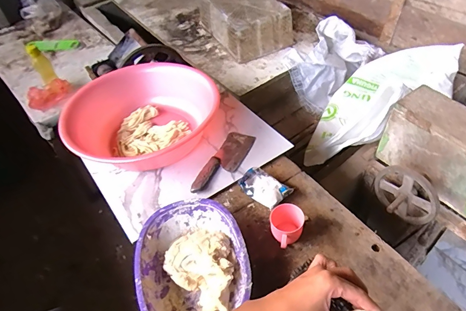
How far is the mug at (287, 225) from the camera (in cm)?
74.3
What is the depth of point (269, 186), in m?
0.824
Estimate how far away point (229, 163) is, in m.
0.890
